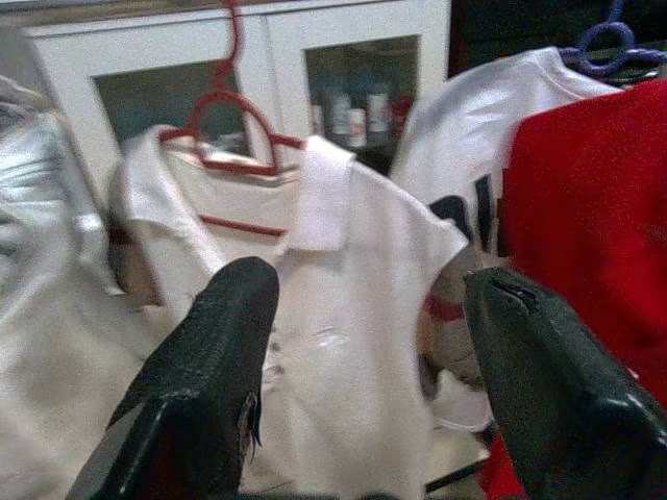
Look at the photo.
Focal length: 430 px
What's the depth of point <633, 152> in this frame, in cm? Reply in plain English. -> Measured from the camera, point <633, 152> is 27.5 cm away.
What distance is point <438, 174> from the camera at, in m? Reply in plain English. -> Measured from the camera, point <438, 174> is 0.507 m away.
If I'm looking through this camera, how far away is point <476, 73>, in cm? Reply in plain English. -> In this image, the depth of point <476, 73> is roughly 45.5 cm.
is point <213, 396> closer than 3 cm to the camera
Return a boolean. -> false
